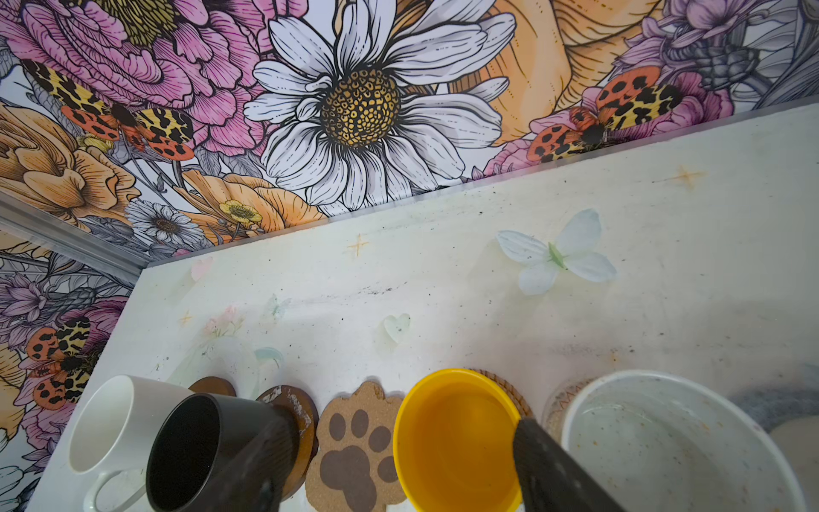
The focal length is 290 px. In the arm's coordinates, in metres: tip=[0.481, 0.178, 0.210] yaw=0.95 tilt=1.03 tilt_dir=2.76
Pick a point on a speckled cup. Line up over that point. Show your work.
Speckled cup: at (672, 449)
Going straight down, the gripper lands at: (478, 441)
Gap right in the picture: about 0.134 m
Gap up in the picture: about -0.005 m
Picture right, in the arm's axes = (cos(yaw), sin(yaw)) = (cos(0.95), sin(0.95)) = (0.582, 0.813)
Picture up, in the arm's axes = (-sin(yaw), cos(yaw)) = (-0.813, 0.582)
Move = gap right * picture right + gap up * picture up = 0.134 * (0.582, 0.813) + (-0.005) * (-0.813, 0.582) = (0.082, 0.106) m
New position = tip + move = (0.481, 0.178) + (0.082, 0.106) = (0.563, 0.284) m
Distance to move = sqrt(0.082^2 + 0.106^2) = 0.134 m
Lined up to begin with (within 0.02 m)? 0.134 >= 0.02, so no
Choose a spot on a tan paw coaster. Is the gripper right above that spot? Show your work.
Tan paw coaster: at (351, 473)
Going straight down, the gripper lands at: (478, 441)
Gap right in the picture: about -0.125 m
Gap up in the picture: about -0.024 m
Picture right, in the arm's axes = (cos(yaw), sin(yaw)) = (cos(0.95), sin(0.95)) = (0.582, 0.813)
Picture up, in the arm's axes = (-sin(yaw), cos(yaw)) = (-0.813, 0.582)
Move = gap right * picture right + gap up * picture up = -0.125 * (0.582, 0.813) + (-0.024) * (-0.813, 0.582) = (-0.053, -0.116) m
New position = tip + move = (0.481, 0.178) + (-0.053, -0.116) = (0.428, 0.062) m
Distance to move = sqrt((-0.053)^2 + (-0.116)^2) = 0.128 m
Lined up (within 0.02 m)? 0.128 >= 0.02, so no
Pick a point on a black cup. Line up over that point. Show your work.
Black cup: at (211, 425)
Going straight down, the gripper lands at: (478, 441)
Gap right in the picture: about -0.249 m
Gap up in the picture: about 0.015 m
Picture right, in the arm's axes = (cos(yaw), sin(yaw)) = (cos(0.95), sin(0.95)) = (0.582, 0.813)
Picture up, in the arm's axes = (-sin(yaw), cos(yaw)) = (-0.813, 0.582)
Move = gap right * picture right + gap up * picture up = -0.249 * (0.582, 0.813) + 0.015 * (-0.813, 0.582) = (-0.157, -0.194) m
New position = tip + move = (0.481, 0.178) + (-0.157, -0.194) = (0.324, -0.016) m
Distance to move = sqrt((-0.157)^2 + (-0.194)^2) = 0.250 m
Lined up to begin with (within 0.02 m)? 0.250 >= 0.02, so no
